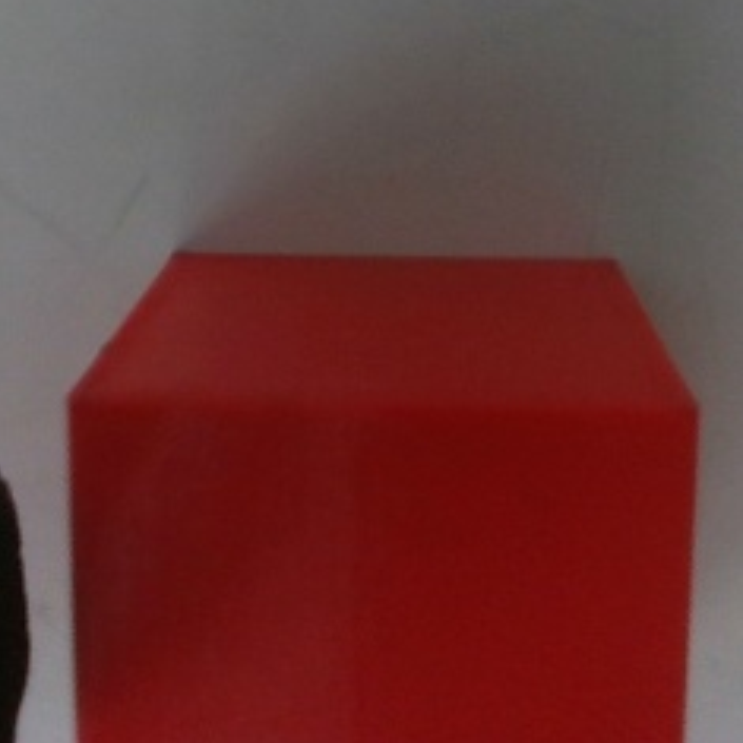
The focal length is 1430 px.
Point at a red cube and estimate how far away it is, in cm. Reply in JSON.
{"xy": [384, 434], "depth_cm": 10.5}
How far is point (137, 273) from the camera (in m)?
0.16
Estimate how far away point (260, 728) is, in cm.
10.9
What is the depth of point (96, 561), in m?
0.11
